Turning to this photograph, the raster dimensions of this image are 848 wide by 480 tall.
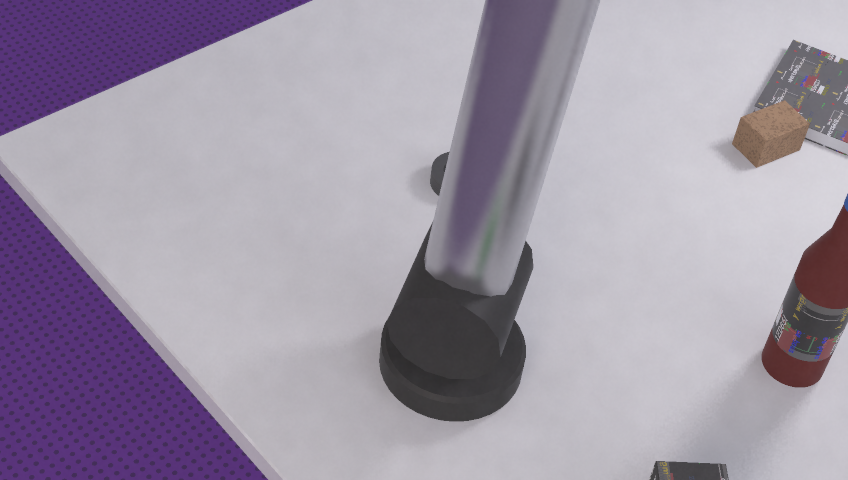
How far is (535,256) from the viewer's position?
142.8cm

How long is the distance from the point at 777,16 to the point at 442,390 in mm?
750

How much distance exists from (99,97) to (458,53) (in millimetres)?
407

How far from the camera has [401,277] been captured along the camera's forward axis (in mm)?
1394

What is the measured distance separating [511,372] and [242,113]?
453 mm

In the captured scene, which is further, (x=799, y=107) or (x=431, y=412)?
(x=799, y=107)

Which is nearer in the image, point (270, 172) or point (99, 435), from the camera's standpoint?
point (270, 172)

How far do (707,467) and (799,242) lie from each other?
0.385 metres

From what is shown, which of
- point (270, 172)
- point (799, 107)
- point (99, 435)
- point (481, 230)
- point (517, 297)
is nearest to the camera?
point (481, 230)

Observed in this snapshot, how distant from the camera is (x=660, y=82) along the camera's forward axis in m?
1.631

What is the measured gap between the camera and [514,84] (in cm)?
101.7

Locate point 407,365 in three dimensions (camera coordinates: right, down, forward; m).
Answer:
(-0.015, 0.113, 1.276)

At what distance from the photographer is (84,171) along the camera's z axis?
4.775 feet

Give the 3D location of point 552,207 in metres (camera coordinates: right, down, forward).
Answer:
(0.133, -0.034, 1.478)

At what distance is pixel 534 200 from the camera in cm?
112.8

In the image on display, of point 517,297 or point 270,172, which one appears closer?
point 517,297

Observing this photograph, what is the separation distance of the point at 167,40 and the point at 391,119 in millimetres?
1275

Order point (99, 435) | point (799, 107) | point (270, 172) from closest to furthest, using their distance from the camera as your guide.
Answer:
1. point (270, 172)
2. point (799, 107)
3. point (99, 435)

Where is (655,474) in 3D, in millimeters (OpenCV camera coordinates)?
(191, 193, 1173)

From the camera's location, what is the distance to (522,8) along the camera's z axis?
38.18 inches

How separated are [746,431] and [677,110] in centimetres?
43.8

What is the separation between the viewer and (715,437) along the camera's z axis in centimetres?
129.4

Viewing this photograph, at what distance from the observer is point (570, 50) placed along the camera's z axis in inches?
39.39
